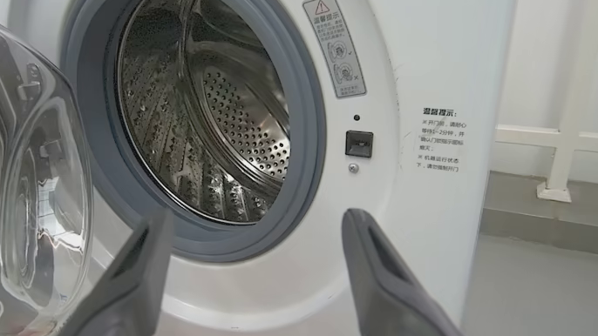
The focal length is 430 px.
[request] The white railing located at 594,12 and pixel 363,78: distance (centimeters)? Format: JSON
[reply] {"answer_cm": 83.7}
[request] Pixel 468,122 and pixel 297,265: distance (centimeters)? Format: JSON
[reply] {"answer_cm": 21.7}
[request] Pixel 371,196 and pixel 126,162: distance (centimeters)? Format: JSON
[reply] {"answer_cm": 33.5}
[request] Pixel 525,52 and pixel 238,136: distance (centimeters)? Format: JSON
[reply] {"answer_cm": 75.7}
